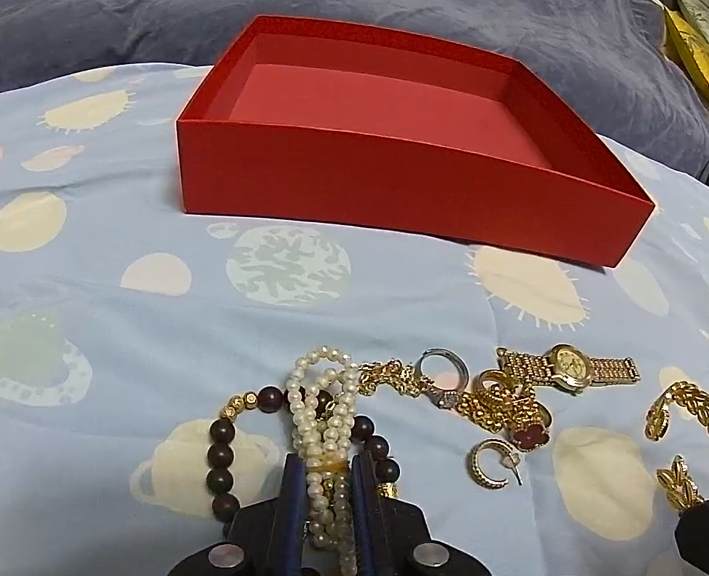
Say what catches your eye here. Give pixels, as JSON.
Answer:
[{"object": "dark bead bracelet", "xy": [221, 451]}, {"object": "pearl strand", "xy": [326, 410]}]

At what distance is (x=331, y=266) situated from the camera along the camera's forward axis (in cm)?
19.3

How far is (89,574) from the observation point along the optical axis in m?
0.09

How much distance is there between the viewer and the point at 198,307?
0.540 feet

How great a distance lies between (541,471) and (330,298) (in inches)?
4.10

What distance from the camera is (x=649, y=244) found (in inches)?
11.11

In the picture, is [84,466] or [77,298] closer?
[84,466]

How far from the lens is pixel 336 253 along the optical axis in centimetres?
19.8

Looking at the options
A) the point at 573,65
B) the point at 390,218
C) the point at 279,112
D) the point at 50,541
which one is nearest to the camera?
the point at 50,541

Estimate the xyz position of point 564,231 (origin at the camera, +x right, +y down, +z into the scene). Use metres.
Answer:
(0.110, -0.032, 0.219)

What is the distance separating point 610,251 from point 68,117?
36.0cm

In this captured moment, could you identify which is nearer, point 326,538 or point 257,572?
point 257,572

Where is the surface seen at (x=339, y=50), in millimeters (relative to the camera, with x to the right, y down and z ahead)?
(-10, -212, 362)

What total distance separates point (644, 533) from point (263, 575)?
149mm

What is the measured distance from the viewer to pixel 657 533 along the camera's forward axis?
129 mm

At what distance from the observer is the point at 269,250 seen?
0.632 feet

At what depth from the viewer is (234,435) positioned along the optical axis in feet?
0.42

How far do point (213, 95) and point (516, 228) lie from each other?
17.5cm
